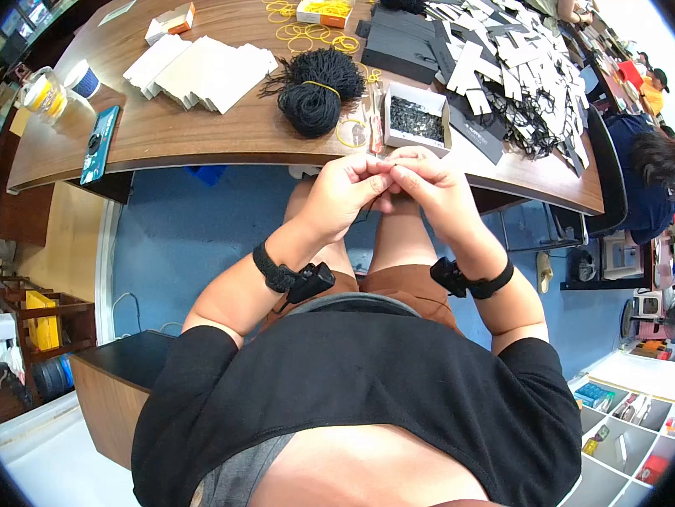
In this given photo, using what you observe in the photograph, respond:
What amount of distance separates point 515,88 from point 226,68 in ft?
1.563

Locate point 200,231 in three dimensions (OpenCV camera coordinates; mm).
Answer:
(-622, -95, 1068)

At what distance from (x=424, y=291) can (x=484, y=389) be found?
33.3cm

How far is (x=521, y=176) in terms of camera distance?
0.375 metres

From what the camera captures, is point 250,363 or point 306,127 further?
point 306,127

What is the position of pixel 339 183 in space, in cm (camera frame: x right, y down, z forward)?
(0.2, -7.2, 26.2)

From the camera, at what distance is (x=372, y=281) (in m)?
0.540

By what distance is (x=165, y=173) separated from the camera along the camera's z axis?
39.09 inches

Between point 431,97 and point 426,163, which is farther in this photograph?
point 431,97

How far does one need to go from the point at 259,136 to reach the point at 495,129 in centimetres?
39.7

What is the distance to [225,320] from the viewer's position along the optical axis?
30.2 cm

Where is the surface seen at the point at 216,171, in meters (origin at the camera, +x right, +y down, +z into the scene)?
(-0.550, -0.367, 1.049)

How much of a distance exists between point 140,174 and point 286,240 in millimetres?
1194

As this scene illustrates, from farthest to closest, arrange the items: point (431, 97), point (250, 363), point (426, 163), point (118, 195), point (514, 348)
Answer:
point (118, 195) → point (431, 97) → point (514, 348) → point (426, 163) → point (250, 363)

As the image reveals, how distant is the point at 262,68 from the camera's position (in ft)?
1.067

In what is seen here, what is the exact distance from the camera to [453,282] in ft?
1.104

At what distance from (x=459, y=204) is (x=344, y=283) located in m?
0.326

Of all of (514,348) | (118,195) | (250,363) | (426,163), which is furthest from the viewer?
(118,195)

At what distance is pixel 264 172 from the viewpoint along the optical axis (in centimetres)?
107.4

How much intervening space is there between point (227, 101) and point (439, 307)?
1.760 feet

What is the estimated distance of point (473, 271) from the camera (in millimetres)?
280

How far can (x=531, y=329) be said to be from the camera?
283mm
